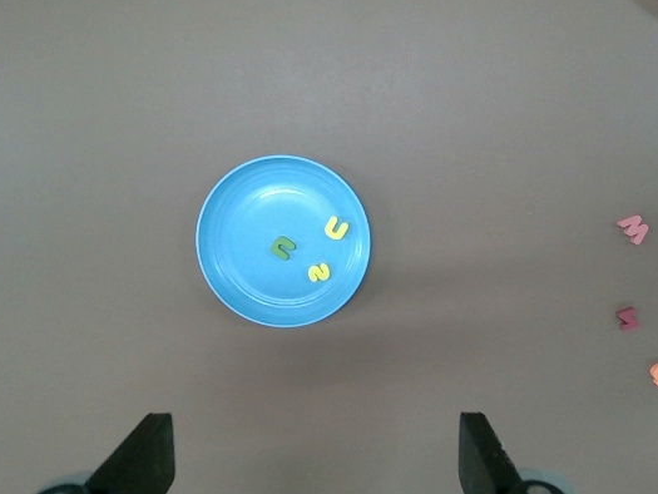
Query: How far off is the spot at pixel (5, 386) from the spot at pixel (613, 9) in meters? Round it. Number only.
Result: 0.85
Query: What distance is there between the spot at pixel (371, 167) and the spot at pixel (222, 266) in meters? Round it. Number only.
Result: 0.21
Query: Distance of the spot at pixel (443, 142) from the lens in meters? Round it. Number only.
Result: 0.55
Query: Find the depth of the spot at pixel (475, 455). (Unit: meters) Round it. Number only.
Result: 0.13
